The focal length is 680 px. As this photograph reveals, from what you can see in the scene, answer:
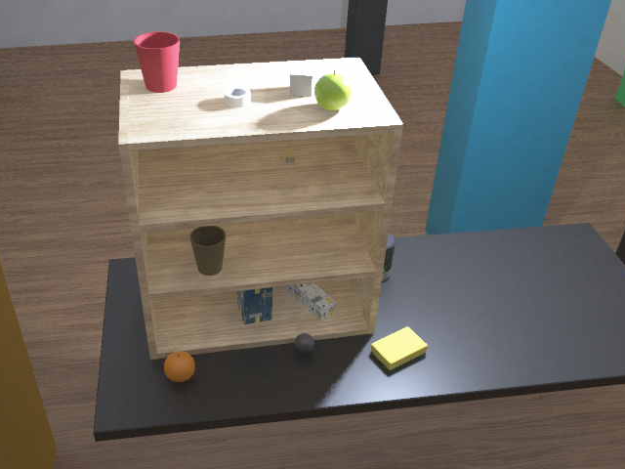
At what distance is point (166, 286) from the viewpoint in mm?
1354

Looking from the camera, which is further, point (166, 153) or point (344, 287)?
point (344, 287)

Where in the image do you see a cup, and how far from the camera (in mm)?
(208,255), 1344 mm

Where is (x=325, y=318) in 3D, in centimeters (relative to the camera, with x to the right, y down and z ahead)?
(3.0, 18.9, 154.4)

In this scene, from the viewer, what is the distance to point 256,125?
1194 millimetres

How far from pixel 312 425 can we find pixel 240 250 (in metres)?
0.983

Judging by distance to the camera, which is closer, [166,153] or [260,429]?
[166,153]

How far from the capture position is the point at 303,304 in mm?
1574

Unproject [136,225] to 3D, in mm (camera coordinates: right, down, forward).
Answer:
(-320, -17, 1228)

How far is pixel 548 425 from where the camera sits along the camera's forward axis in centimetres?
227.6

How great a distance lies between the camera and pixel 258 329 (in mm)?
1507

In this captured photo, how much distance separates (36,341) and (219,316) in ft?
4.064

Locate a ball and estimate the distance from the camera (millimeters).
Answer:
(304, 343), 1451 millimeters

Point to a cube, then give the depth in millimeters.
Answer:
(301,80), 1273 millimeters

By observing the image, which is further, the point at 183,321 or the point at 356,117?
the point at 183,321

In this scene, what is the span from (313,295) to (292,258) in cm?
14.5

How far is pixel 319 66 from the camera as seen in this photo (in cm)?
140.2

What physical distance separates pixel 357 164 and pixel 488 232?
1.935ft

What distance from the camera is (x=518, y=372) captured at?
1463mm

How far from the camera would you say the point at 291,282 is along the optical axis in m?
1.392
